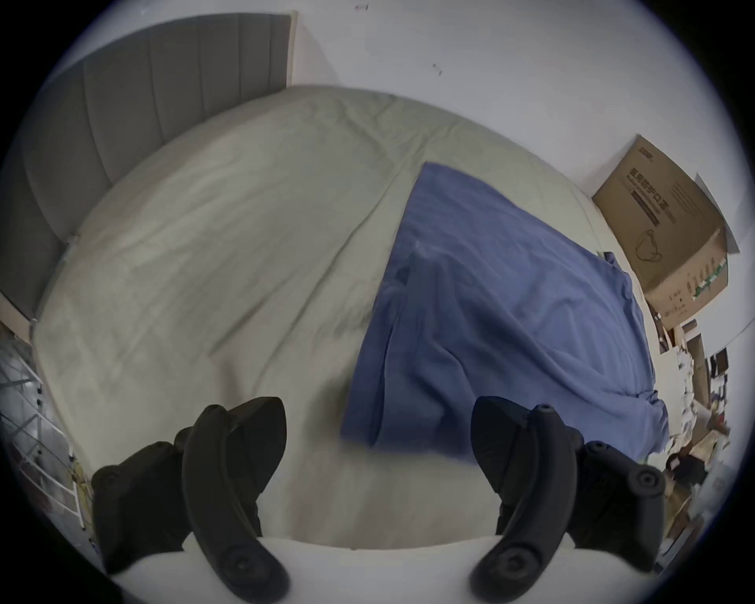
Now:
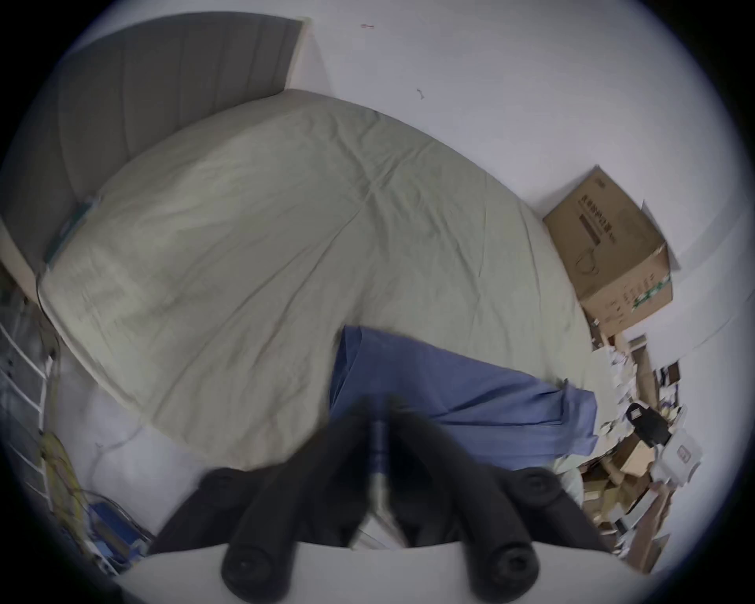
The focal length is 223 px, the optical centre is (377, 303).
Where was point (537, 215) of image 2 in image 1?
[586, 194]
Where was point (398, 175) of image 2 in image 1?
[431, 153]
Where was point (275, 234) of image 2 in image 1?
[248, 256]
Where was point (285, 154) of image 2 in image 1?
[277, 145]
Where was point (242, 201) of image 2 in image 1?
[211, 213]
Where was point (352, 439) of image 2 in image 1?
on the gripper
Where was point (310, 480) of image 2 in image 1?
on the gripper
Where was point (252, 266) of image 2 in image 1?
[211, 313]
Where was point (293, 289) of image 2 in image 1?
[270, 350]
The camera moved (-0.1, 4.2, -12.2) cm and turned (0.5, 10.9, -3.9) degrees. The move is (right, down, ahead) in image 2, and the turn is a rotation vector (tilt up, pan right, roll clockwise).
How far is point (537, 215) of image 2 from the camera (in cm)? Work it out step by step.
In image 1: (586, 194)
Lens distortion: too large to triangulate
Depth: about 98.6 cm
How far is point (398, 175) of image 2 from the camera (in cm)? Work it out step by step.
In image 1: (431, 153)
Lens distortion: too large to triangulate
Depth: about 46.4 cm
